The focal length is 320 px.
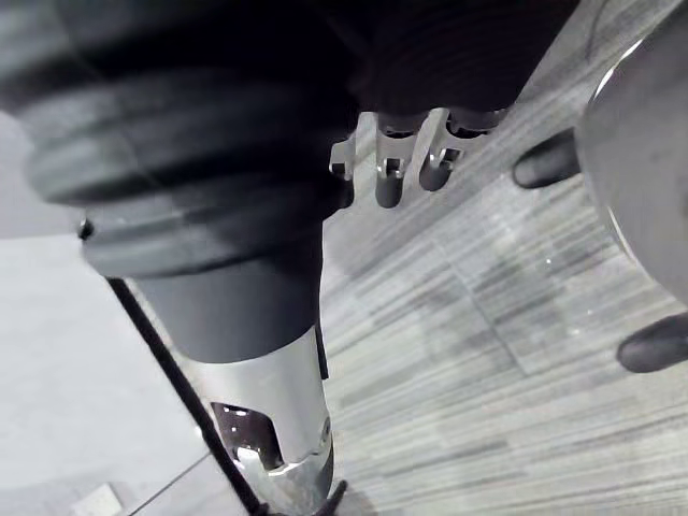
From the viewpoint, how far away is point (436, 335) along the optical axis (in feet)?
2.028

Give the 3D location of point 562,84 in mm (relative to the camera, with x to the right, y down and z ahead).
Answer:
(321, -261, 457)

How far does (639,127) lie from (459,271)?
0.441 metres

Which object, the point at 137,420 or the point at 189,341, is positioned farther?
the point at 137,420

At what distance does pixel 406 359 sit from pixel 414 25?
651mm

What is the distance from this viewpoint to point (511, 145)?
0.500 meters

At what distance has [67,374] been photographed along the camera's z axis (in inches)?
34.36

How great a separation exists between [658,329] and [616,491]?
0.287m

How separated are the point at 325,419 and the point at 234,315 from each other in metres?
0.043

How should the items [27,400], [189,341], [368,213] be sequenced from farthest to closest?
[27,400] > [368,213] > [189,341]

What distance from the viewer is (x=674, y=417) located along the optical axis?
0.461 meters

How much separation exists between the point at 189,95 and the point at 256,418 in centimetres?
6.5

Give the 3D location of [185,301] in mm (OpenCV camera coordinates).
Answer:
(-29, 6, 63)

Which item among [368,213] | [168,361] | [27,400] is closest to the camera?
[368,213]

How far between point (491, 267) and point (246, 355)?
1.819 feet

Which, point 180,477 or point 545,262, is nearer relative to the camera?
point 545,262

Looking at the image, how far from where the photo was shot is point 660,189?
0.487 feet

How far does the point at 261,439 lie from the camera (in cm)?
7.8

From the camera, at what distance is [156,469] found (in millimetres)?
910

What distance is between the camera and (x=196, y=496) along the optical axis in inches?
37.43

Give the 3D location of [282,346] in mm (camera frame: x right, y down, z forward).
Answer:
(-11, 16, 71)

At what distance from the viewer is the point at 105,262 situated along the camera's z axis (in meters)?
0.063

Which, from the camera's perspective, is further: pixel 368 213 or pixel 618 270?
pixel 368 213
